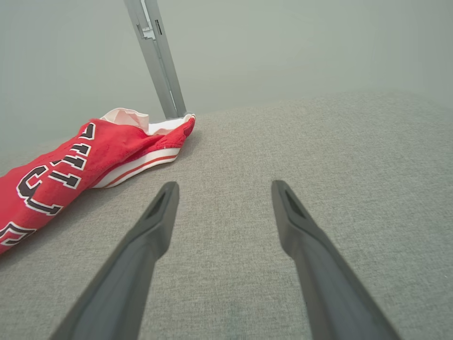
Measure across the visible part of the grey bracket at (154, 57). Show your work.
Actual span ~ 6.9 cm
Opposite edges: (145, 61), (170, 52)
Apparent span = sqrt((170 - 145)**2 + (61 - 52)**2) = 27 px
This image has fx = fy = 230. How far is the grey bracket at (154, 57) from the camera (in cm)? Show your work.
Depth = focal length * actual span / apparent span = 230 * 6.9 / 27 = 58.8 cm
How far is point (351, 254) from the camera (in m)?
0.173
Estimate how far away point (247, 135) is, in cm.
32.0
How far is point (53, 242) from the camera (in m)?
0.229
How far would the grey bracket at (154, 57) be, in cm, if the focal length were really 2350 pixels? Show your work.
Depth = focal length * actual span / apparent span = 2350 * 6.9 / 27 = 600.6 cm
